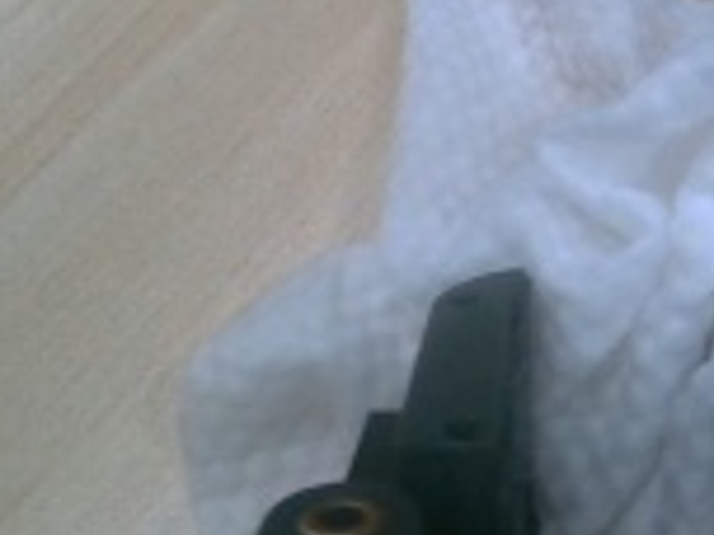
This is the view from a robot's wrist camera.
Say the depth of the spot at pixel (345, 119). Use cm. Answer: Depth: 13.4 cm.
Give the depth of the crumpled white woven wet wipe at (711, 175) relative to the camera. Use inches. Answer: The camera is 4.0 in from the crumpled white woven wet wipe at (711, 175).
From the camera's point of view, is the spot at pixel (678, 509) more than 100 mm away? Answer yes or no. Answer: No.
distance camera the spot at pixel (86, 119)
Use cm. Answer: About 13.5 cm from the camera.
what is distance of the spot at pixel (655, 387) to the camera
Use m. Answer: 0.090 m or so.
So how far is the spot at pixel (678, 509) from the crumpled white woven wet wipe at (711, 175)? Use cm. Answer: approx 3.5 cm
